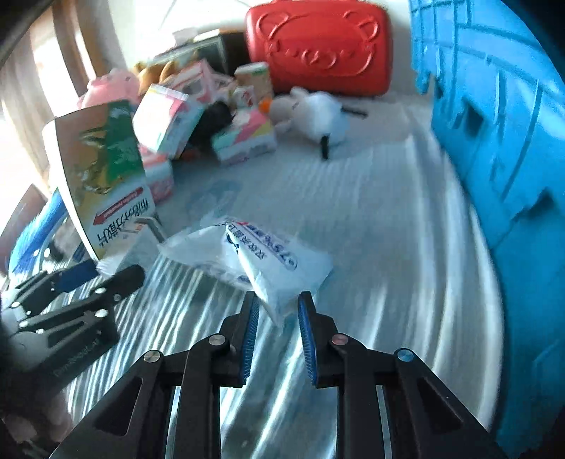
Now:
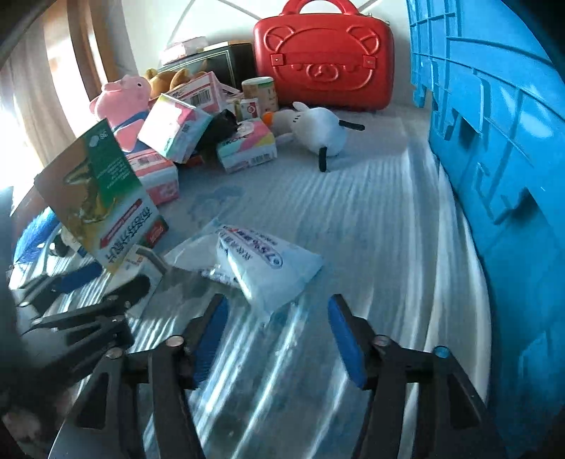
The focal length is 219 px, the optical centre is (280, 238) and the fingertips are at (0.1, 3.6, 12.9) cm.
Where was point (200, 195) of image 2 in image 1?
[196, 190]
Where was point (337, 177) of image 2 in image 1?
[341, 168]
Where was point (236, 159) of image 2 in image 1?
[233, 151]
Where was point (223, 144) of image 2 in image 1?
[218, 136]
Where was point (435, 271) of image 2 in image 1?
[446, 270]
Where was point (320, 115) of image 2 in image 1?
[320, 103]
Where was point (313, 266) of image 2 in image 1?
[325, 268]
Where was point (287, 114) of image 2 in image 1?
[285, 101]
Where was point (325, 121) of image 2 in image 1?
[325, 109]
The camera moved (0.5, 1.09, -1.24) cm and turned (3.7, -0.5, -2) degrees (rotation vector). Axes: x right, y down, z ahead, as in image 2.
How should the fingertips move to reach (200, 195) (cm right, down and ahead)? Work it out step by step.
In image 1: (196, 190)
Lens distortion: small
Corrected for the turn = (196, 190) rotated by (-3.7, 0.5, 2) degrees = (201, 202)
Disparity in y = 202 − 195 = 7 px, too small to triangulate
Depth by eye ≈ 25.7 cm
Right of the camera ≈ -10.0 cm
Down from the camera ≈ -5.5 cm
From the fingertips = (right, down, depth) − fingertips = (-10.0, -5.5, 25.7) − (0.1, 3.6, 12.9) = (-10.1, -9.1, 12.8) cm
Between the fingers? no
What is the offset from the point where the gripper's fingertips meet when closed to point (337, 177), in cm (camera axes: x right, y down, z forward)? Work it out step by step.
In image 1: (341, 168)
Lens distortion: small
Corrected for the turn = (341, 168) rotated by (-3.7, 0.5, 2) degrees = (344, 185)
Disparity in y = 185 − 177 = 8 px, too small to triangulate
Depth by eye ≈ 23.9 cm
Right of the camera ≈ 6.6 cm
Down from the camera ≈ -7.0 cm
From the fingertips = (right, down, depth) − fingertips = (6.6, -7.0, 23.9) − (0.1, 3.6, 12.9) = (6.5, -10.6, 11.0) cm
Between the fingers? no
